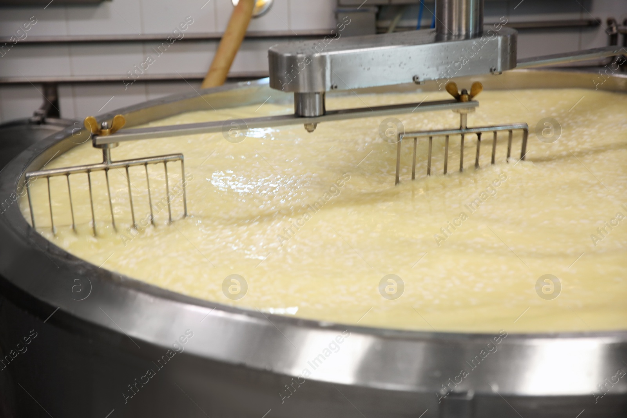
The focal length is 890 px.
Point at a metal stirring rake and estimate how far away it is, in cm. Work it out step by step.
Location: (106, 169)
Opposite edges: (27, 183), (183, 169)
Span in the image = sqrt((183 - 27)**2 + (183 - 169)**2) = 157 px
Actual span ~ 29.4 cm
Depth = focal length * actual span / span in the image = 890 * 29.4 / 157 = 166.7 cm
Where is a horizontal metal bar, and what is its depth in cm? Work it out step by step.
Location: (278, 122)
Opposite edges: (93, 140), (478, 103)
Span in the image = sqrt((478 - 93)**2 + (140 - 103)**2) = 387 px
Actual span ~ 71.8 cm
Depth = focal length * actual span / span in the image = 890 * 71.8 / 387 = 165.1 cm
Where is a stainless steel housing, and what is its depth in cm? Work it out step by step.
Location: (386, 60)
Opposite edges: (269, 69), (516, 47)
Span in the image = sqrt((516 - 269)**2 + (69 - 47)**2) = 248 px
Actual span ~ 45.7 cm
Depth = focal length * actual span / span in the image = 890 * 45.7 / 248 = 164.0 cm
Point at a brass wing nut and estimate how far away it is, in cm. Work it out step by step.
Location: (105, 128)
Opposite edges: (86, 128), (125, 124)
Span in the image = sqrt((125 - 86)**2 + (128 - 124)**2) = 39 px
Actual span ~ 7.2 cm
Depth = focal length * actual span / span in the image = 890 * 7.2 / 39 = 164.3 cm
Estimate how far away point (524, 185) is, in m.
1.85
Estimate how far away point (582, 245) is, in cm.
155.2
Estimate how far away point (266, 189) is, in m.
1.86
